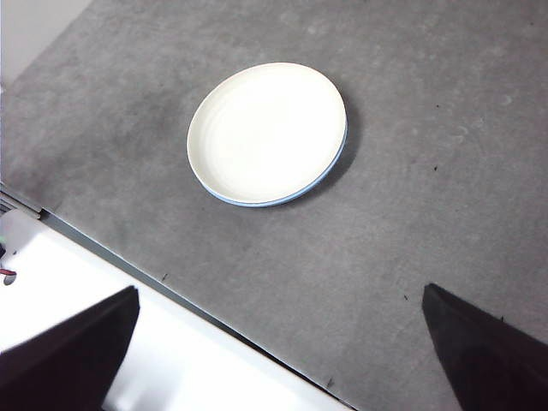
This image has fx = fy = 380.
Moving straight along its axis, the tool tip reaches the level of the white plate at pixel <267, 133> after forty centimetres.
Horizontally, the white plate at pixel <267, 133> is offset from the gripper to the left.
